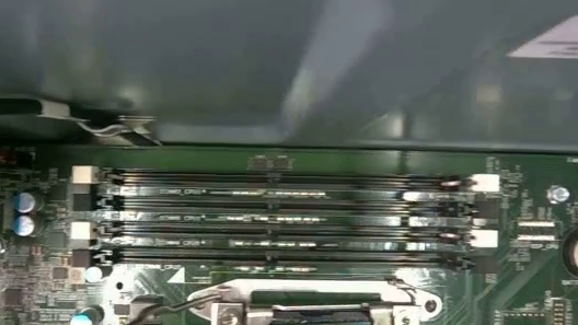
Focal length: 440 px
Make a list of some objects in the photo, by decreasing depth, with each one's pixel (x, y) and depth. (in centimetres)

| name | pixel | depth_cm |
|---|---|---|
| silver screw | [556, 194] | 17.8 |
| black RAM slot | [176, 180] | 17.3 |
| cylindrical capacitor | [95, 274] | 16.7 |
| cylindrical capacitor | [26, 225] | 16.6 |
| cylindrical capacitor | [24, 201] | 16.6 |

